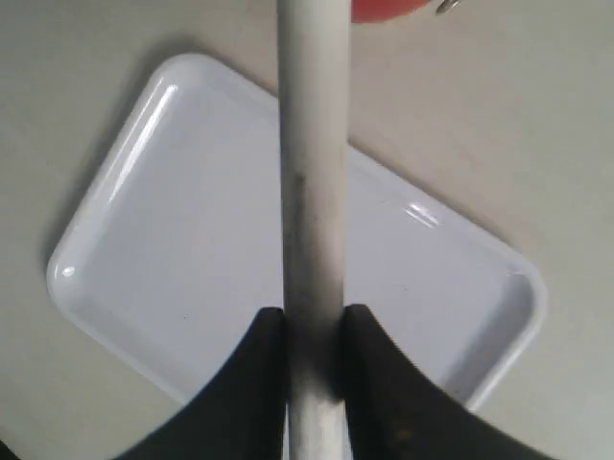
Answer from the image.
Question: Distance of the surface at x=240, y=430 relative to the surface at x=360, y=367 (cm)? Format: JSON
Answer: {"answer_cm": 2.8}

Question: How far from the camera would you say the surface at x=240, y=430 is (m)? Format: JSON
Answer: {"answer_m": 0.068}

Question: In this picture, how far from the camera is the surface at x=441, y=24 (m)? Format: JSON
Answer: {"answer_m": 0.267}

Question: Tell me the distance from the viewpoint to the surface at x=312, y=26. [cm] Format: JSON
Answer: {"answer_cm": 9.0}

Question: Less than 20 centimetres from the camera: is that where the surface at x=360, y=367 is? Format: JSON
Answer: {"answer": true}

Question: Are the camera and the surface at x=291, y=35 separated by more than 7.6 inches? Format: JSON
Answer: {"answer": false}

